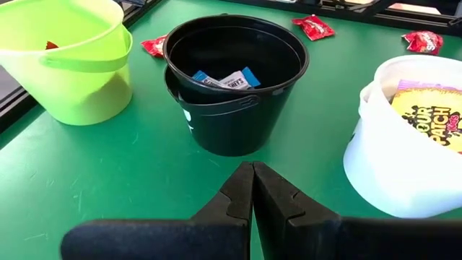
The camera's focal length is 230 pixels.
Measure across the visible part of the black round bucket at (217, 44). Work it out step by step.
Actual size ≈ 13.9 cm
Opposite edges: (168, 63), (305, 49)
Size in the image = sqrt((305 - 168)^2 + (63 - 49)^2) = 138 px
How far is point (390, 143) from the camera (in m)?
0.20
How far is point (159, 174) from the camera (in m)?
0.27
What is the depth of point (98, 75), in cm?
26.7
